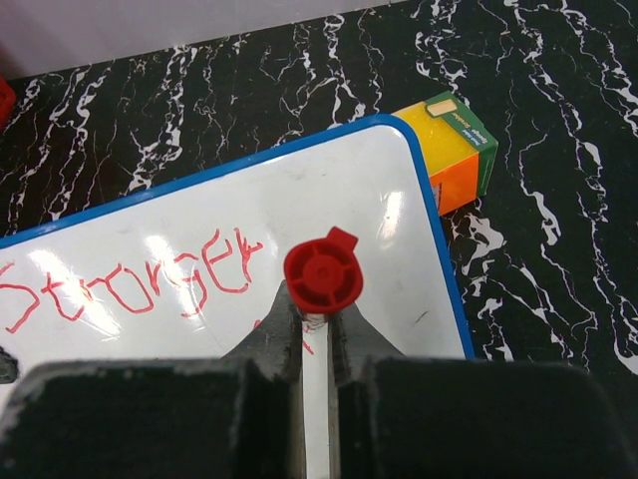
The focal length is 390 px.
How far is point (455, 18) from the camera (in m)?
0.469
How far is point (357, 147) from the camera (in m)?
0.213
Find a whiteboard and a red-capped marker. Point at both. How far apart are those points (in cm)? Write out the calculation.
Whiteboard: pixel (169, 269), depth ≈ 22.7 cm
Red-capped marker: pixel (324, 278), depth ≈ 8.4 cm
Difference across the image ≈ 9.0 cm
Depth difference = 22.7 − 8.4 = 14.3 cm
Straight-line distance = √(difference across the image² + depth difference²) = √(9.0² + 14.3²) = 16.9 cm
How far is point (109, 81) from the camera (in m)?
0.542
